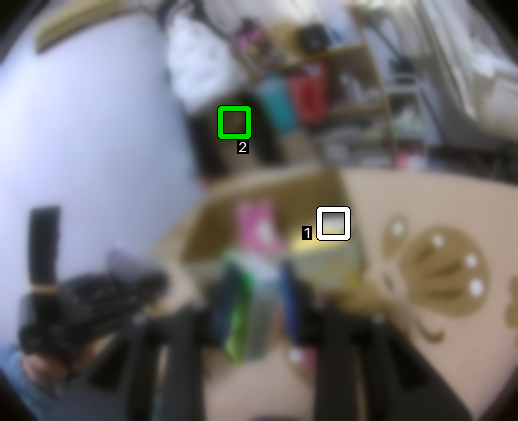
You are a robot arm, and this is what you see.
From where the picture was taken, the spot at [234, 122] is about 115 cm away.
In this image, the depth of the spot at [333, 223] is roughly 28 cm.
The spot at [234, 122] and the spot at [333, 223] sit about 108 cm from each other.
